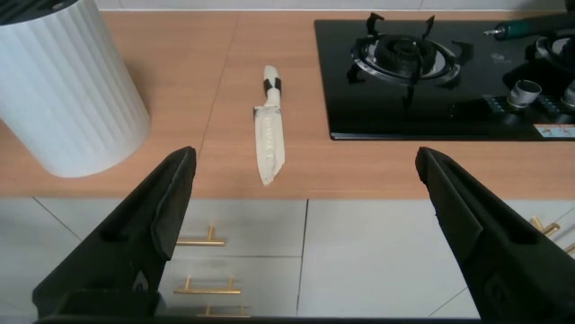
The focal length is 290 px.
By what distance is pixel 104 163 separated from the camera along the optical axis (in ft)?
1.324

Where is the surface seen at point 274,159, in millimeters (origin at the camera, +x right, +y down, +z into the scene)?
(-16, -3, 409)

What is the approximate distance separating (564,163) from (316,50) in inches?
17.97

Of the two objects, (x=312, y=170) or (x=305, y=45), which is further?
(x=305, y=45)

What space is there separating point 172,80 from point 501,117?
22.43 inches

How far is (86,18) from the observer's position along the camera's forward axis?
0.320 meters

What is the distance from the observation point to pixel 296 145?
44.0 centimetres

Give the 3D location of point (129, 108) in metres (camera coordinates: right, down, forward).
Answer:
(-0.220, -0.075, 0.411)

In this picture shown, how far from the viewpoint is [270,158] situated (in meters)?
0.409

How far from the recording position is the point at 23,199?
40.2 centimetres

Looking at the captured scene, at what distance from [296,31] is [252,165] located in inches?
16.14

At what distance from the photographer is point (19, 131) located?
357 mm

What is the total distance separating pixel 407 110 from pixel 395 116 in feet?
0.094

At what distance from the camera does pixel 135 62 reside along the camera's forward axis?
1.864ft

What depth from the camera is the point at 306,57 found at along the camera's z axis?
1.968 ft

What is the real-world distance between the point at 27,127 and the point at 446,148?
558mm

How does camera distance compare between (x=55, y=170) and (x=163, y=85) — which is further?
(x=163, y=85)

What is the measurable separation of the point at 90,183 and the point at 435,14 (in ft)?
2.864

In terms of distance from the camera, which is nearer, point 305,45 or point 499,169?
point 499,169

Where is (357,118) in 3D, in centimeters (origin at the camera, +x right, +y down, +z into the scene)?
(11.5, -7.1, 47.8)

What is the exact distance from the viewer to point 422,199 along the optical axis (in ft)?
1.268
